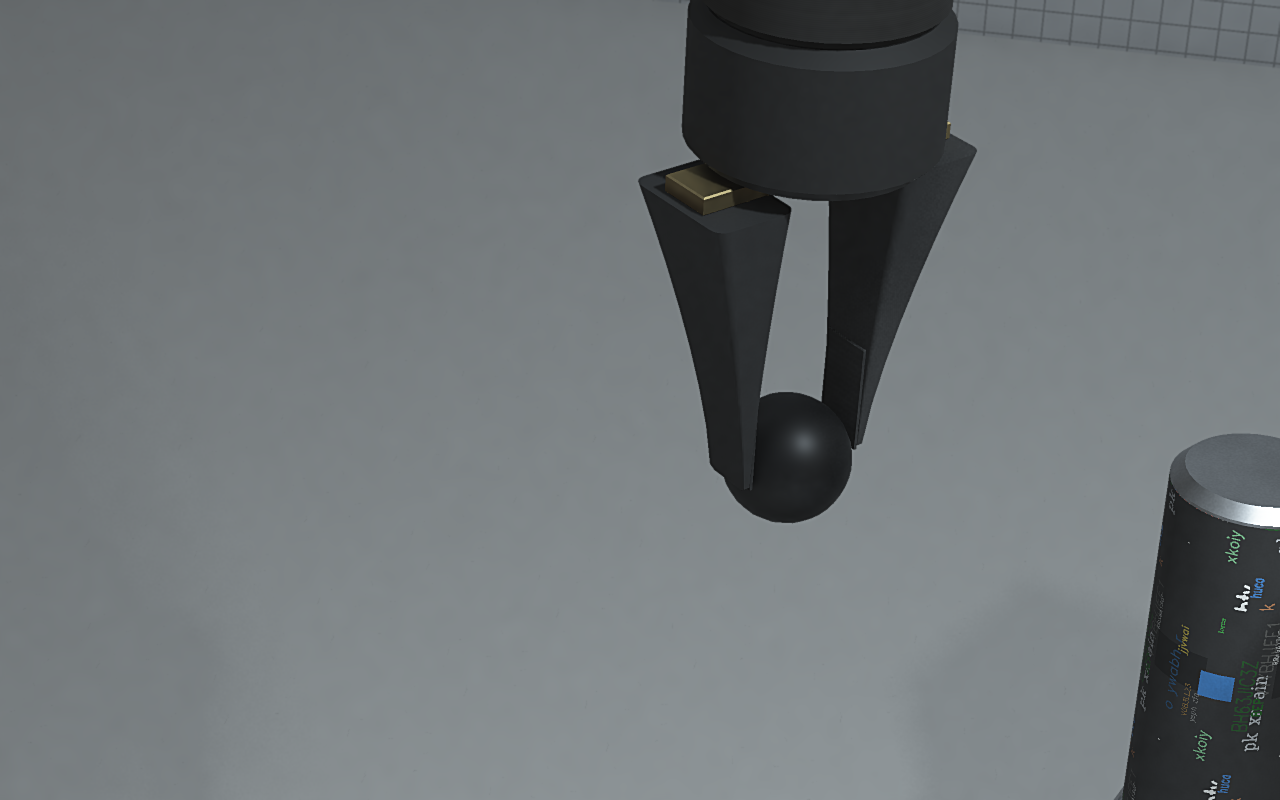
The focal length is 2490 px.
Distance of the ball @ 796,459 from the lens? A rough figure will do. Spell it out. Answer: seventy-nine centimetres
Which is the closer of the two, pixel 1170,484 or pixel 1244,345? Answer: pixel 1170,484
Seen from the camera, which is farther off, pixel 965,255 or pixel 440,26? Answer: pixel 440,26
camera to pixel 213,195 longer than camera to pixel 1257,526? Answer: yes
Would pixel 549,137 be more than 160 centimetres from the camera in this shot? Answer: yes
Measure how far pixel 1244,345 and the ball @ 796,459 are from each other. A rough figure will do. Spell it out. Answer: two hundred forty-two centimetres
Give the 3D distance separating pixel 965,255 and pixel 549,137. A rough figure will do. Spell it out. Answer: sixty-eight centimetres
